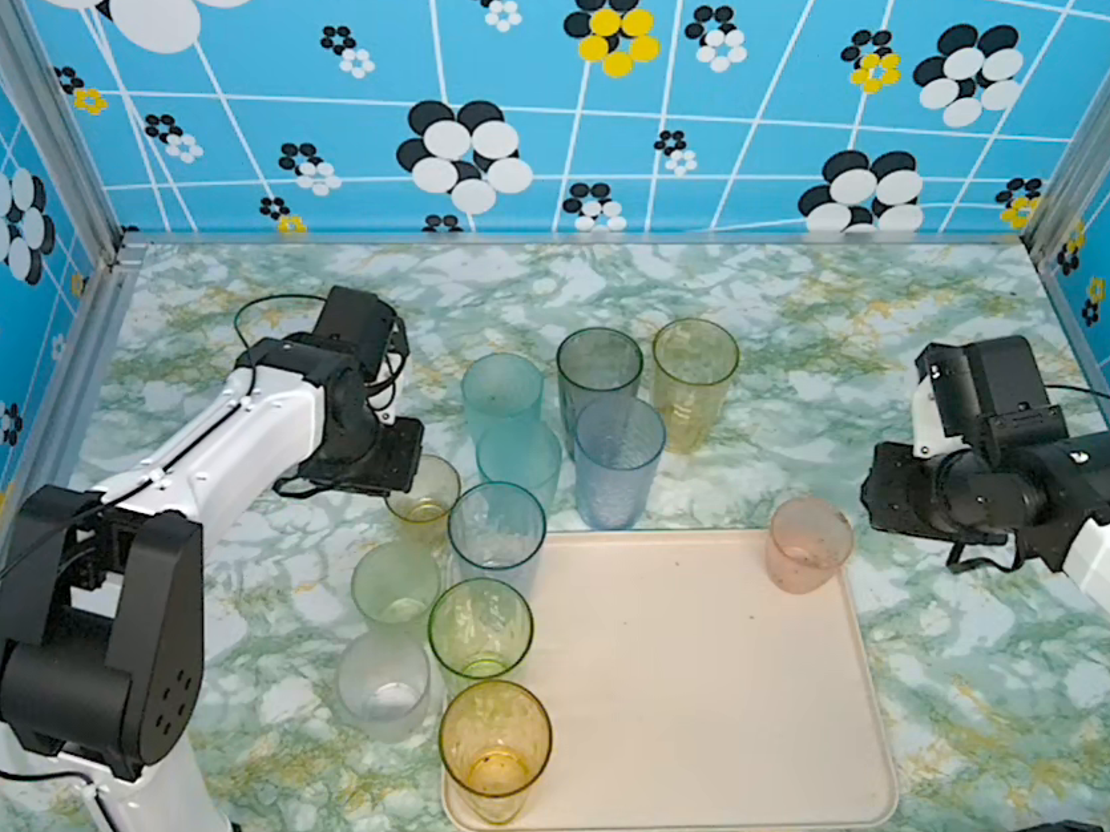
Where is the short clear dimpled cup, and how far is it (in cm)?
(386, 687), 87.4 cm
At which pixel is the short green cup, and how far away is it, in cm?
(394, 582), 95.5 cm
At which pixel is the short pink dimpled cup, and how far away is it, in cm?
(807, 544), 94.4 cm
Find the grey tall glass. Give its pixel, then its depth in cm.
(588, 363), 96.2 cm
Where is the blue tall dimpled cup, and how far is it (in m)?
(617, 449), 0.955 m
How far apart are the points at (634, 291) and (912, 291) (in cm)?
33.3
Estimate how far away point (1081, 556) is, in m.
0.54
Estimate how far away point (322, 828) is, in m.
0.81
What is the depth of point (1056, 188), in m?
1.19
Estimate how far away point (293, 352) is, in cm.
69.3
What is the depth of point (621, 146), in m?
1.17
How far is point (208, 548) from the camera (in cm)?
54.5
